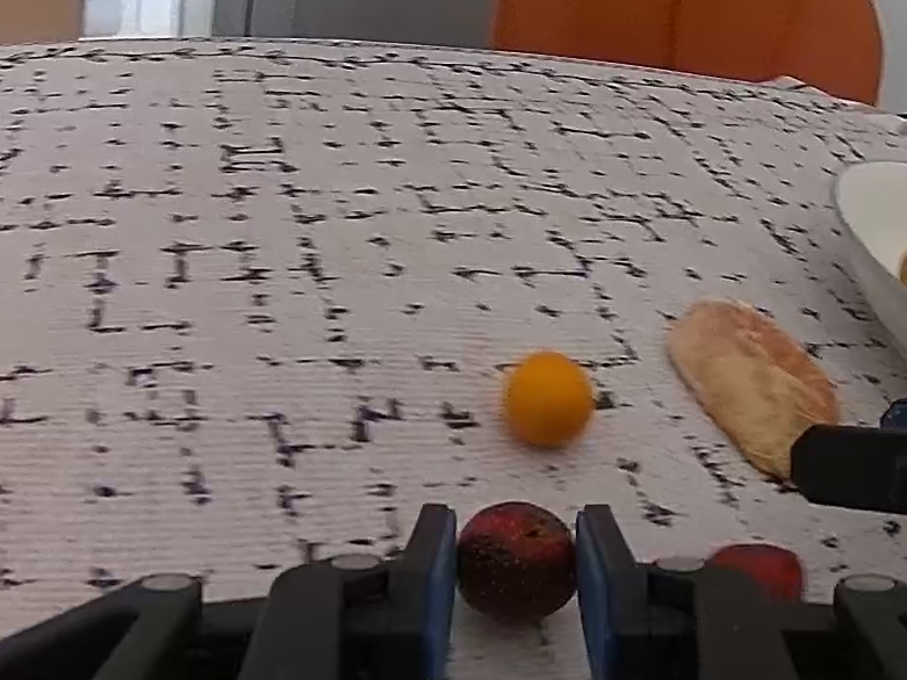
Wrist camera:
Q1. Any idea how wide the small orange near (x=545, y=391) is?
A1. 23 millimetres

